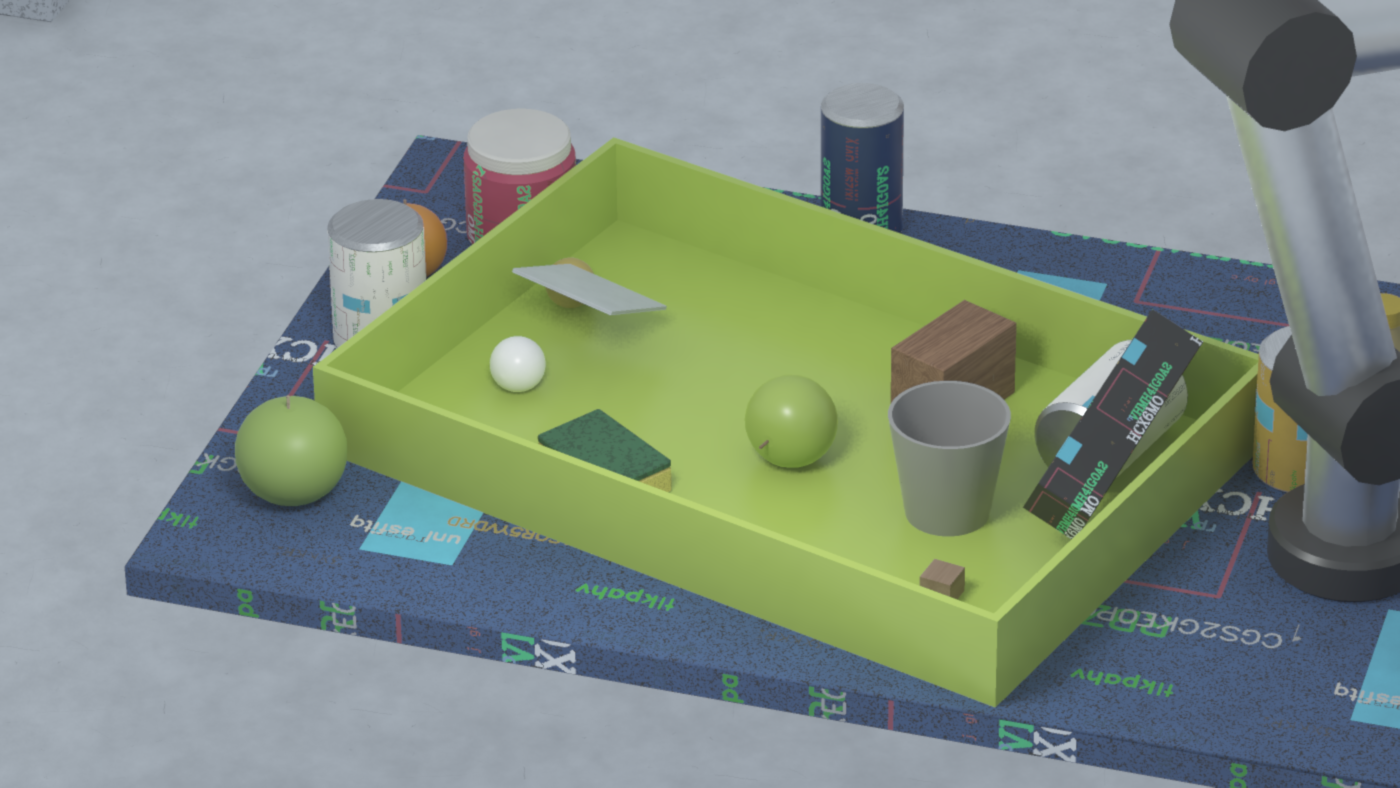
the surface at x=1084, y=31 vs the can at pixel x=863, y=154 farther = The surface at x=1084, y=31.
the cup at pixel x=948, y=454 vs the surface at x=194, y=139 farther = The surface at x=194, y=139.
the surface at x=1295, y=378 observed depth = 393 centimetres.
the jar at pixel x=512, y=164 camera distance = 432 centimetres.
